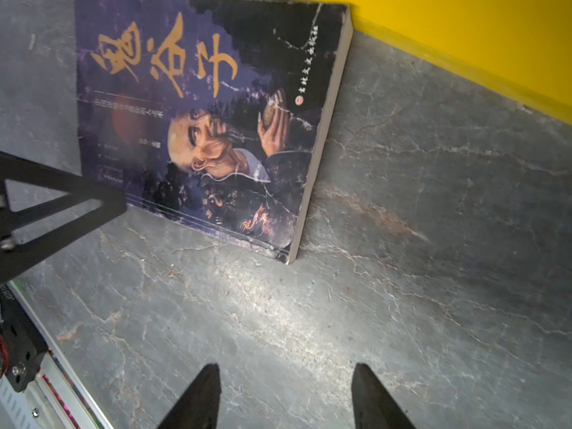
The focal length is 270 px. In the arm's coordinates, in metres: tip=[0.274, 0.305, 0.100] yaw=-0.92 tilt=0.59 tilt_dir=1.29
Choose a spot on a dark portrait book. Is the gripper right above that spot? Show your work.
Dark portrait book: pixel (208, 83)
Going straight down, the gripper lands at: (331, 307)
Offset right in the picture ≈ -0.079 m
Offset up in the picture ≈ 0.143 m
Picture right, in the arm's axes = (cos(yaw), sin(yaw)) = (cos(-0.92), sin(-0.92)) = (0.606, -0.796)
Picture up, in the arm's axes = (-sin(yaw), cos(yaw)) = (0.796, 0.606)
Move = offset right × picture right + offset up × picture up = -0.079 × (0.606, -0.796) + 0.143 × (0.796, 0.606) = (0.066, 0.150) m
Goal = tip + move = (0.274, 0.305) + (0.066, 0.150) = (0.340, 0.455) m
Distance to move = √(0.066² + 0.150²) = 0.164 m
Lined up (within 0.02 m)? 0.164 ≥ 0.02, so no
